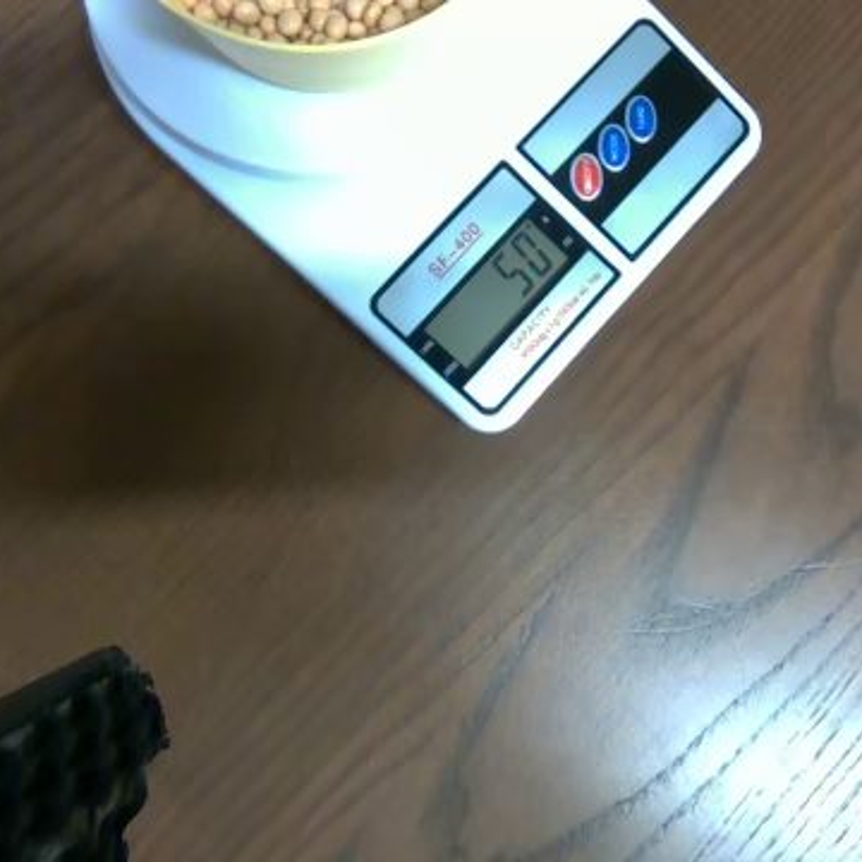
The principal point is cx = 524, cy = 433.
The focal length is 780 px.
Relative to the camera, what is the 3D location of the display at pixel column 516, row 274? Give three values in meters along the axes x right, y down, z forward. (-0.004, -0.053, 0.262)
